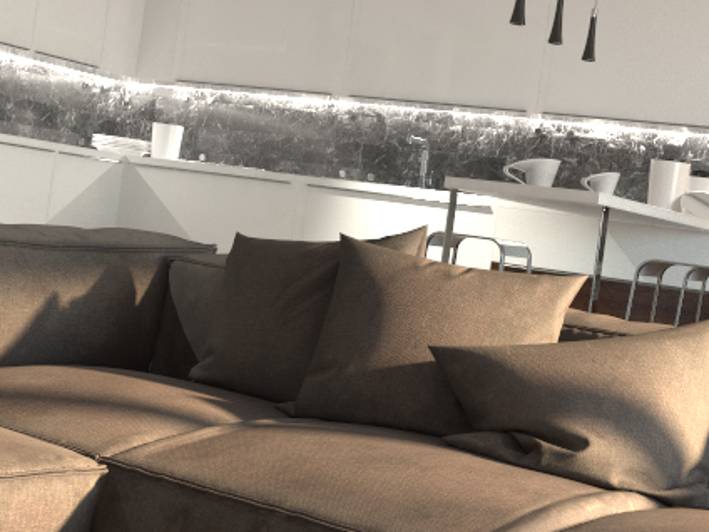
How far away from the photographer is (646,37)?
7.32 metres

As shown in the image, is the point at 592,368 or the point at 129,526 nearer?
the point at 129,526

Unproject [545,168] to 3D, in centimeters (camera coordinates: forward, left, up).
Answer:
(570, -74, 38)

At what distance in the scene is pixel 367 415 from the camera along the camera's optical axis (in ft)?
8.46

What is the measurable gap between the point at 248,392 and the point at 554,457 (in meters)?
0.79

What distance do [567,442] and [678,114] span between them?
5229mm

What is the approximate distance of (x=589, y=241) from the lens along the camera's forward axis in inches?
278

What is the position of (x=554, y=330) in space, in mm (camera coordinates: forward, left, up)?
(2647, -359, -115)

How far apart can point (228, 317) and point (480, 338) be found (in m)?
0.59

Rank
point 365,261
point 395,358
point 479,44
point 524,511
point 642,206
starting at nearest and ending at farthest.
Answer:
point 524,511 < point 395,358 < point 365,261 < point 642,206 < point 479,44

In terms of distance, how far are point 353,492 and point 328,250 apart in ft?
3.03

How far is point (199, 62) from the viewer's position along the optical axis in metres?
8.50

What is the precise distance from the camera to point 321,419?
2633mm

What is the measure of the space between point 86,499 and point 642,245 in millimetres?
5081

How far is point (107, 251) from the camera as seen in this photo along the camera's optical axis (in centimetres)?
321

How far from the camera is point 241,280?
2.99 m

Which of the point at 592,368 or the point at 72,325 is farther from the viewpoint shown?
the point at 72,325

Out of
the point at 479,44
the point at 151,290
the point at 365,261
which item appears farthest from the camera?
the point at 479,44

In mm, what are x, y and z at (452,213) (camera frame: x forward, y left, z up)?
(5461, -364, 197)

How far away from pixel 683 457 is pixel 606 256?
4763 millimetres

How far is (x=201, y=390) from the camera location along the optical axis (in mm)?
2724

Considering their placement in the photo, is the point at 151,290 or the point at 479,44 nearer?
the point at 151,290

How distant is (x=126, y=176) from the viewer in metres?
8.28
